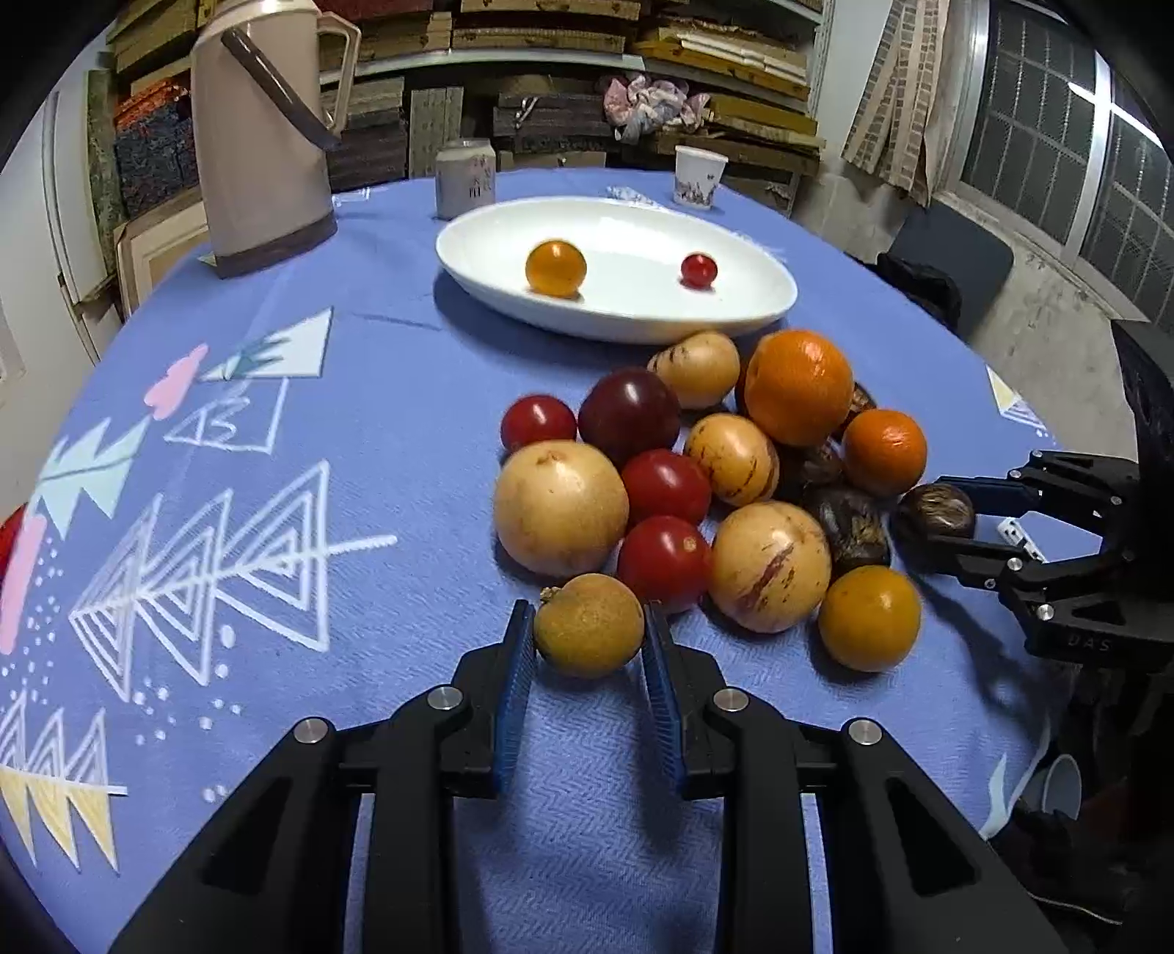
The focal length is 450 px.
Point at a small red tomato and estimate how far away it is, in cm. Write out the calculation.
Position in the image: (666, 558)
Opposite edges: (624, 540), (708, 584)
Apparent size = sqrt((708 - 624)**2 + (584 - 540)**2) = 95 px
Physical size ~ 2.9 cm
Distance from the camera = focal length * physical size / apparent size = 450 * 2.9 / 95 = 13.7 cm
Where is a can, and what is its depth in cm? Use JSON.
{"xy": [467, 164], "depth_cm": 34.8}
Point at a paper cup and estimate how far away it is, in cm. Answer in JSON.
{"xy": [698, 170], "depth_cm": 46.3}
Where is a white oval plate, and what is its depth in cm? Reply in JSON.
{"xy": [633, 299], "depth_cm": 28.1}
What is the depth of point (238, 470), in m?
0.169
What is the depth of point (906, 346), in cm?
31.6
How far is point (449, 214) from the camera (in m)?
0.392
